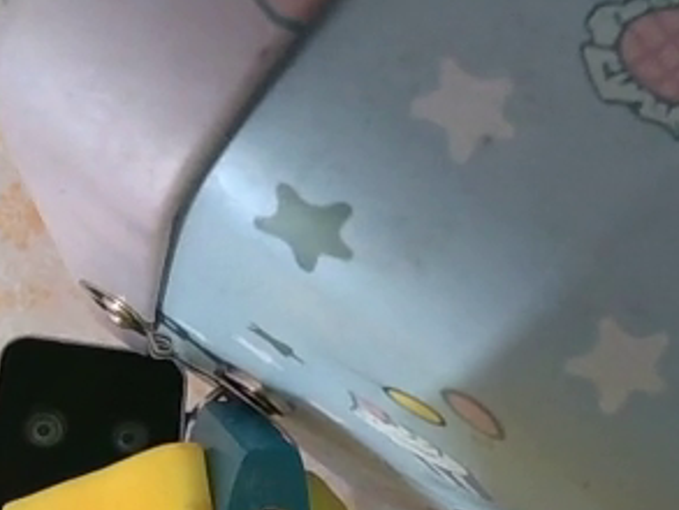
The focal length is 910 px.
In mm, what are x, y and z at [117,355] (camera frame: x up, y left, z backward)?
(-23, 50, -212)

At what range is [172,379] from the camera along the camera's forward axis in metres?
0.21

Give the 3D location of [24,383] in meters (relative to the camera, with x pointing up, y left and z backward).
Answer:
(-0.028, 0.067, -0.202)

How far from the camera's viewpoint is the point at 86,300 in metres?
0.77

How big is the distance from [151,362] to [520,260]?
0.532 ft

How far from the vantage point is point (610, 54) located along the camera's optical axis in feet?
0.20

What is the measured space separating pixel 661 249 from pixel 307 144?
2.6 centimetres

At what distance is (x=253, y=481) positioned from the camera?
0.11m

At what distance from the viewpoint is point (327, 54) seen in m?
0.06

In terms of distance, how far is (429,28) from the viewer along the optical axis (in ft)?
0.21

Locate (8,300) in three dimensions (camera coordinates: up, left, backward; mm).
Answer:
(-38, 265, -762)

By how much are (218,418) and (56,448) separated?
0.09 m

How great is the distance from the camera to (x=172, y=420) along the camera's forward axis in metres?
0.21

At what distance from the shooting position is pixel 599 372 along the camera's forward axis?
0.06 meters

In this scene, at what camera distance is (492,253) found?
0.210ft
